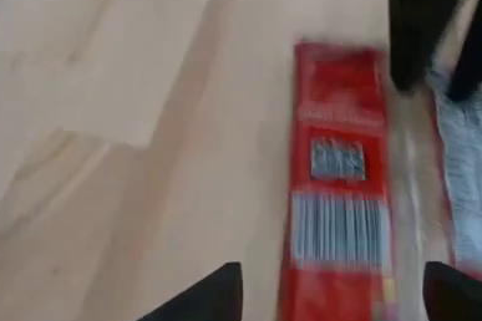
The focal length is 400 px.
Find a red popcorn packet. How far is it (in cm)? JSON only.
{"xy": [336, 304], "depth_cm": 14.9}
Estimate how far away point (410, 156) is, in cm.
18.8
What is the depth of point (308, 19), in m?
0.217
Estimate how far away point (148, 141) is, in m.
0.176
